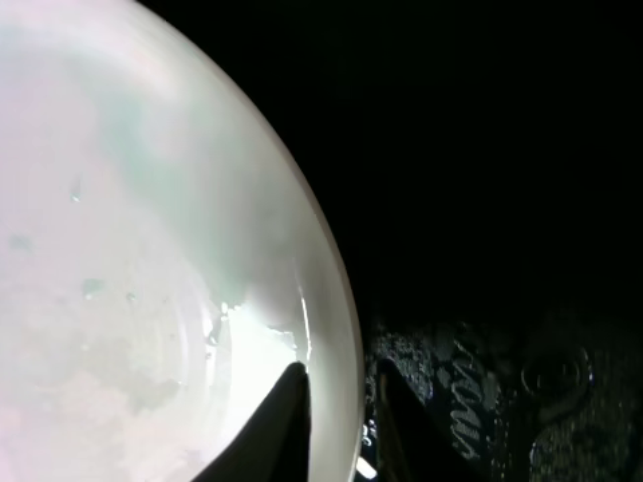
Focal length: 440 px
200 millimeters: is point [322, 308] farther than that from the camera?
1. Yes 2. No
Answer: 2
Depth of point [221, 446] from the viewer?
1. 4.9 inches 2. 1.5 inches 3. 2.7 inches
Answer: 1
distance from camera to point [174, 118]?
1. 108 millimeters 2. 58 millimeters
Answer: 1
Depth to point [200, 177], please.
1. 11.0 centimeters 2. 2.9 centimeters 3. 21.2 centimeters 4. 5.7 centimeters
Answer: 1
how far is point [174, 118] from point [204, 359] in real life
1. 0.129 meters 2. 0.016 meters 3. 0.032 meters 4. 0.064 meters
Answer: 4
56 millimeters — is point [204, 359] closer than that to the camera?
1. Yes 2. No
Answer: 2
